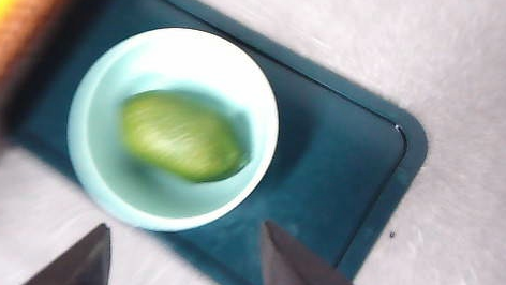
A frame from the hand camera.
lateral correction for the dark tray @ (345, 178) - right
lateral move to align with the teal bowl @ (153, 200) - 1.9 centimetres left
the teal bowl z-depth - 29.9 centimetres
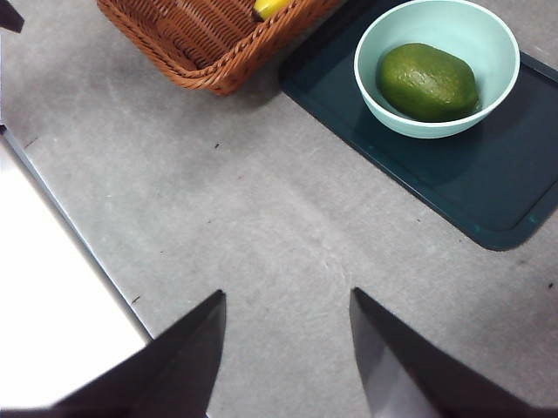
lateral correction for the olive-green avocado - right
lateral move to align with the teal bowl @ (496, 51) - 16.5 centimetres right
the dark tray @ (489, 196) z-depth - 31.4 centimetres
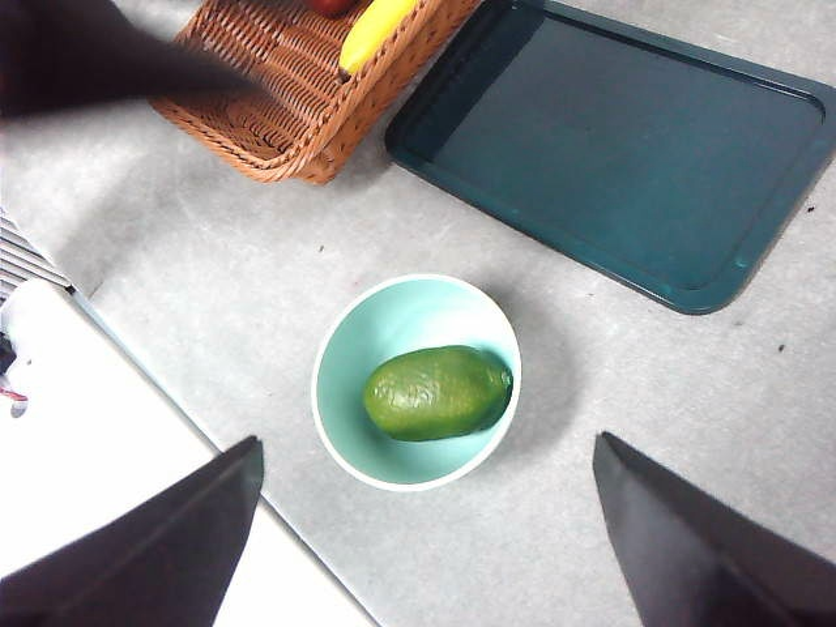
lateral correction for the dark flat tray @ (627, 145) - right
lateral move to align with the teal bowl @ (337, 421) - 5.2 centimetres left
the teal bowl z-depth - 33.1 centimetres
